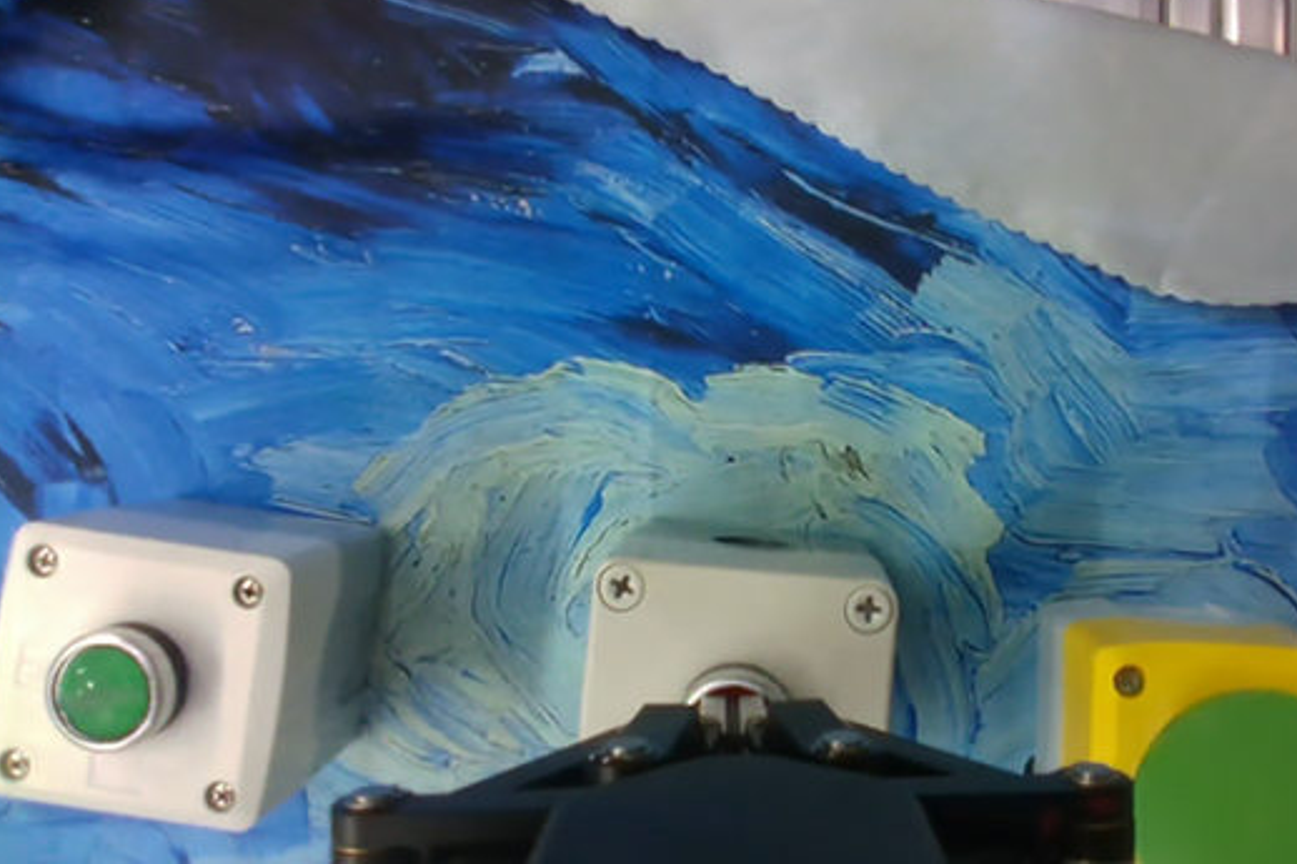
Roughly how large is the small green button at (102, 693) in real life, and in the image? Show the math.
Physical span ≈ 2.3 cm
Endpoints: (70, 661), (137, 728)
Span in pixels = √((137 - 70)² + (728 - 661)²) = 95 px
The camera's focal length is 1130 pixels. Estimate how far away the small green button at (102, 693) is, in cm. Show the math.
Depth = focal length × physical span / span in pixels = 1130 × 2.3 / 95 = 27.4 cm
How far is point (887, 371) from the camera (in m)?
0.351
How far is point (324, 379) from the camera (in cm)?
35.4
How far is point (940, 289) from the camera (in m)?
0.351
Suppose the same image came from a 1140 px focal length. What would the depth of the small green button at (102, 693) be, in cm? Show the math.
Depth = focal length × physical span / span in pixels = 1140 × 2.3 / 95 = 27.6 cm
